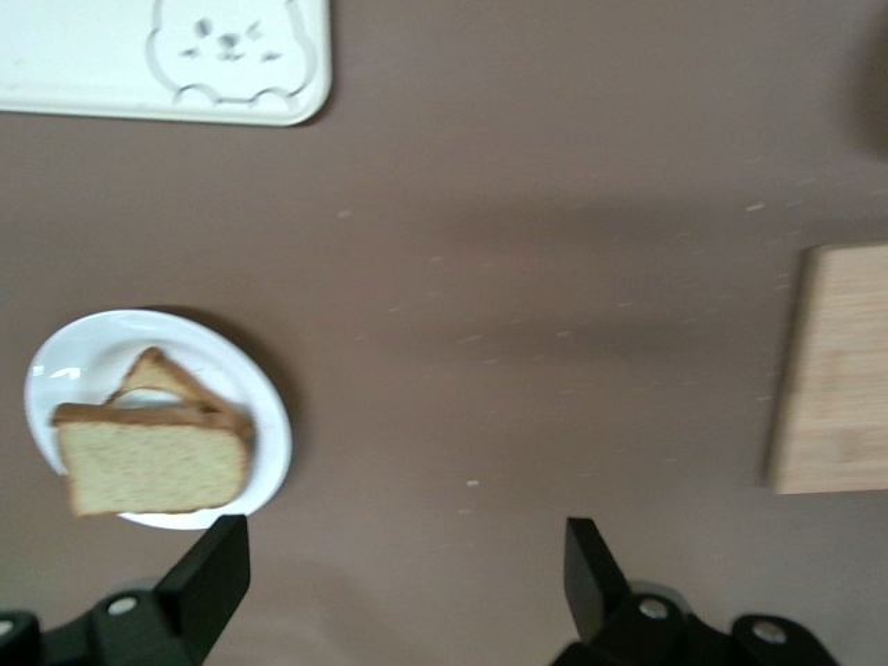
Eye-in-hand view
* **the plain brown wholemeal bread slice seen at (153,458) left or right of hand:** left
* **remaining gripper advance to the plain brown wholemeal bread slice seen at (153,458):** 278 mm
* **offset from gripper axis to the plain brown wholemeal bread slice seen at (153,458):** left 233 mm, then down 76 mm
